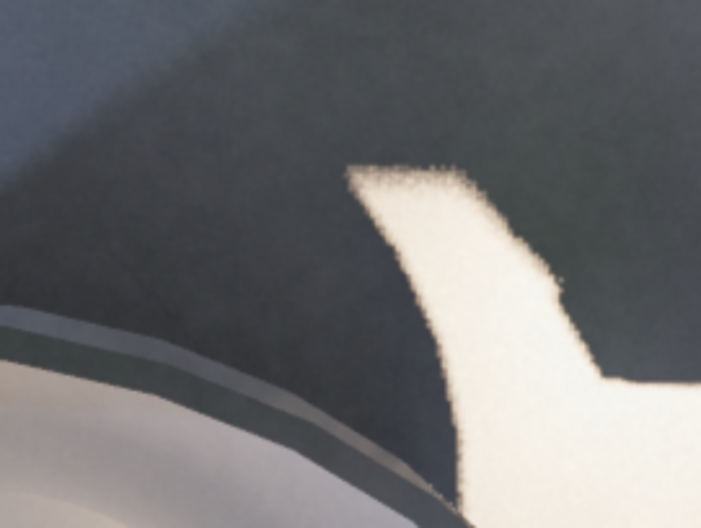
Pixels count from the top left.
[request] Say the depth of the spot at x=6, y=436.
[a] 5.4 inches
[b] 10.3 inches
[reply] a
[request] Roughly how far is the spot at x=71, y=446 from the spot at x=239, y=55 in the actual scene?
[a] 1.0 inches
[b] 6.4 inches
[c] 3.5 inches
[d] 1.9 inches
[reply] d
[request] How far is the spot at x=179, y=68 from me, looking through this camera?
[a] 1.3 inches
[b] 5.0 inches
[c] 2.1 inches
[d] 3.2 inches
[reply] b
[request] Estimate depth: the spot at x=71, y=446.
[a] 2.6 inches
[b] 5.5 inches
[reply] b
